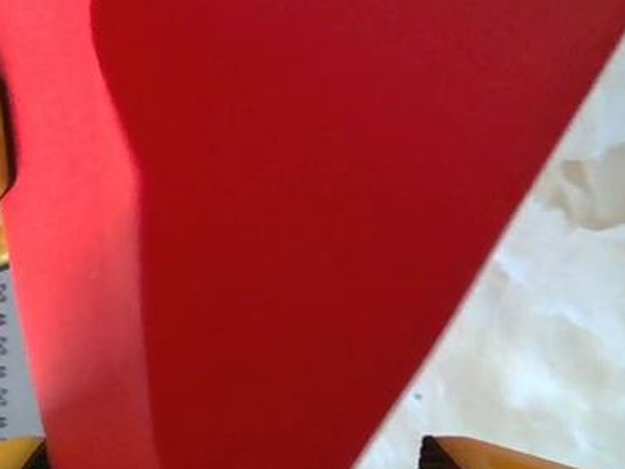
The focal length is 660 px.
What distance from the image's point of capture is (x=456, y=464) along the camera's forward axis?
8.2 centimetres

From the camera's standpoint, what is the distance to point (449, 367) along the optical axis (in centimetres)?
26.9

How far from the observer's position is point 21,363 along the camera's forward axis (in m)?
0.688

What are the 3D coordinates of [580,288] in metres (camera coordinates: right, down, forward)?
(0.080, 0.016, 0.210)

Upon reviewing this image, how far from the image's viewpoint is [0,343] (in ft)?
2.204

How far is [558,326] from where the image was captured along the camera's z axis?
8.59 inches

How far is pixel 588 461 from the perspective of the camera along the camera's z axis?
0.209 meters

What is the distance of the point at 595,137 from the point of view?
203 mm

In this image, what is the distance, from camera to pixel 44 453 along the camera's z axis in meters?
0.083

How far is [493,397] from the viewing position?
246 mm

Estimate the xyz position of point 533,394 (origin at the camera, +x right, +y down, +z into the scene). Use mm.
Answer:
(72, 53, 228)

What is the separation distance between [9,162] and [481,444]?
0.071 m

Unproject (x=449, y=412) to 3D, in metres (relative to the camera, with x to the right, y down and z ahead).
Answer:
(0.053, 0.070, 0.269)

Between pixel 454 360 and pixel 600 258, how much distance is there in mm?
80
